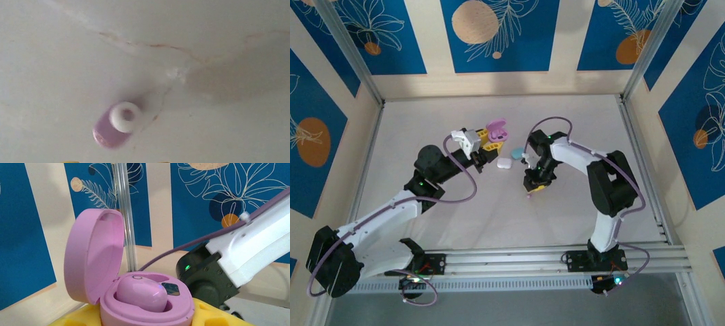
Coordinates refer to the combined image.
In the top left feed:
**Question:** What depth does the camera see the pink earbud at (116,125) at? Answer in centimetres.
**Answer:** 12

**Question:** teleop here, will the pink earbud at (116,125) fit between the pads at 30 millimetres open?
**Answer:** Yes

